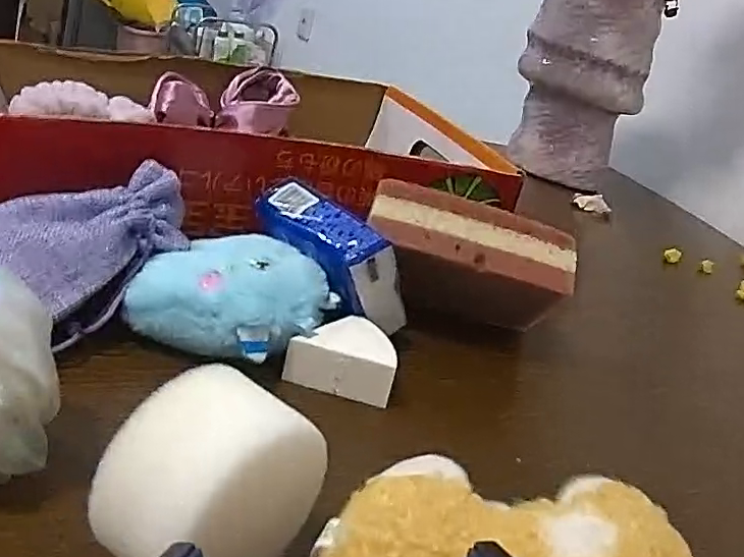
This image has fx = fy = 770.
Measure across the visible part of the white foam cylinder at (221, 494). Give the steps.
Actual size: about 5.2 cm
Opposite edges: (120, 426), (292, 542)
Apparent size = sqrt((292 - 120)^2 + (542 - 426)^2) = 207 px
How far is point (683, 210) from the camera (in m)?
0.801
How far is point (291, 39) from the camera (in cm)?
194.7
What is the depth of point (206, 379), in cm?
19.1
